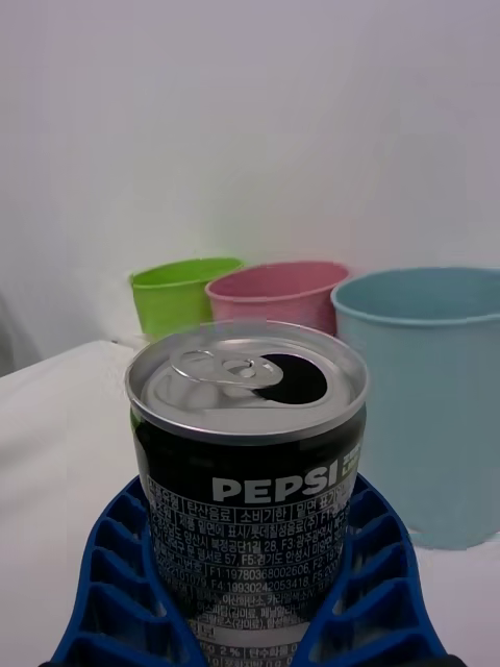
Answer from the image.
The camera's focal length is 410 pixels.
Question: What distance separates the point at (390, 38) from the camera? Measure in cm.
Answer: Estimated at 39.2cm.

Question: How far is it from the point at (153, 331) over to the point at (476, 47)? Measure in cm.
Answer: ~44.6cm

Question: I'd like the distance from the camera to the point at (411, 176). Measure in cm.
Answer: Depth: 42.1cm.

Question: Say the depth of the point at (161, 20). Measure in cm.
Answer: It's about 55.0cm away.

Question: How far away from the viewer does the point at (244, 27) sit? Measure in cm.
Answer: Approximately 48.2cm.

Question: Judging from the image, how far is the point at (411, 176) from the point at (244, 27)? Measure in cm.
Answer: Close to 27.4cm.

Question: Is the point at (376, 415) more in the foreground than the point at (153, 331)?
Answer: Yes

Question: Using depth, how far is the point at (390, 38) from the point at (376, 415)? Measure in cm.
Answer: Somewhere around 36.0cm.

